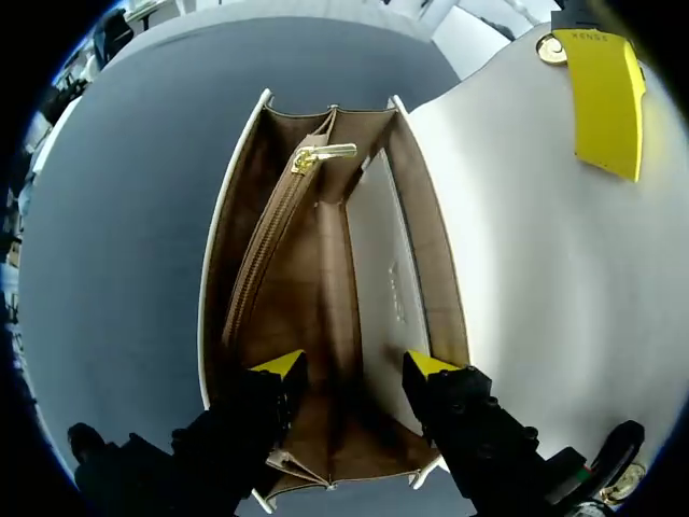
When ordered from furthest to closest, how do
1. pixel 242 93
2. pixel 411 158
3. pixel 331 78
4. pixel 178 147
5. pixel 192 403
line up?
pixel 331 78, pixel 242 93, pixel 178 147, pixel 192 403, pixel 411 158

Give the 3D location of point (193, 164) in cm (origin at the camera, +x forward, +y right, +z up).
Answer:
(16.8, -16.4, 10.4)

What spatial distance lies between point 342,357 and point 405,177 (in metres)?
0.129

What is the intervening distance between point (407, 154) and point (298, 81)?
23.2cm

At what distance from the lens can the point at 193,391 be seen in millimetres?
141

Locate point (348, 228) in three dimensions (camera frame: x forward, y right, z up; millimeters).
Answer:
(176, -6, 30)

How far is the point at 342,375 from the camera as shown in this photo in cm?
15.6

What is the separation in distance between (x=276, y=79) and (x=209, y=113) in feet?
0.323

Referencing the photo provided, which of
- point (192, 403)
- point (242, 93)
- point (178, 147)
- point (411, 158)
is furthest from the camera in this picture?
point (242, 93)

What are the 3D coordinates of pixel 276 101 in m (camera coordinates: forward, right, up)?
(0.202, -0.094, 0.194)

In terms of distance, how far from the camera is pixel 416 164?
106 millimetres

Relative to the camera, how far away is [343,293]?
0.168 meters

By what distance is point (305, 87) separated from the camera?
216 mm

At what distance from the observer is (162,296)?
146mm

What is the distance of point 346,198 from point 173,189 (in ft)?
0.565

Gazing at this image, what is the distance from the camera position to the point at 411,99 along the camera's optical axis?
0.260 m

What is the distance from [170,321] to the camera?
14.6cm

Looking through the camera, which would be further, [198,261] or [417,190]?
[198,261]

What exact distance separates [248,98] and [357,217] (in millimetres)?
213

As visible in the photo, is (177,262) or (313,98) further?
(313,98)

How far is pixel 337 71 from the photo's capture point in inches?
9.25

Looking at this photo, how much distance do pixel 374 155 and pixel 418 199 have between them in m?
0.057

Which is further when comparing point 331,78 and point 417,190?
point 331,78
